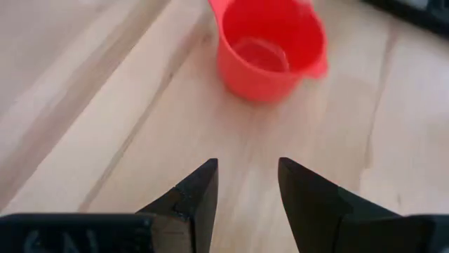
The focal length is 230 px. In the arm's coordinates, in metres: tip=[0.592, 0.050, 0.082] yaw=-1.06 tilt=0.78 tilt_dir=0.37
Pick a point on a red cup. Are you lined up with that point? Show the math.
Red cup: at (266, 46)
Going straight down, the gripper lands at: (224, 189)
Gap right in the picture ≈ 0.039 m
Gap up in the picture ≈ 0.137 m
Picture right, in the arm's axes = (cos(yaw), sin(yaw)) = (cos(-1.06), sin(-1.06)) = (0.489, -0.872)
Picture up, in the arm's axes = (-sin(yaw), cos(yaw)) = (0.872, 0.489)
Move = gap right · picture right + gap up · picture up = 0.039 · (0.489, -0.872) + 0.137 · (0.872, 0.489) = (0.139, 0.033) m
Target = tip + move = (0.592, 0.050) + (0.139, 0.033) = (0.731, 0.083) m
Distance to move = √(0.139² + 0.033²) = 0.143 m
Lined up (within 0.02 m)? 0.143 ≥ 0.02, so no
